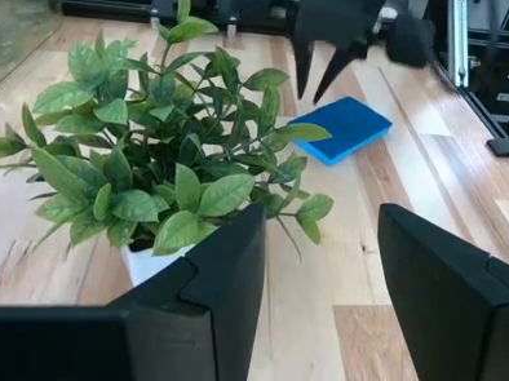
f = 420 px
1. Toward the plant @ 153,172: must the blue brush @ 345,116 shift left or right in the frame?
left
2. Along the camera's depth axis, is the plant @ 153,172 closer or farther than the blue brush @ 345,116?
closer
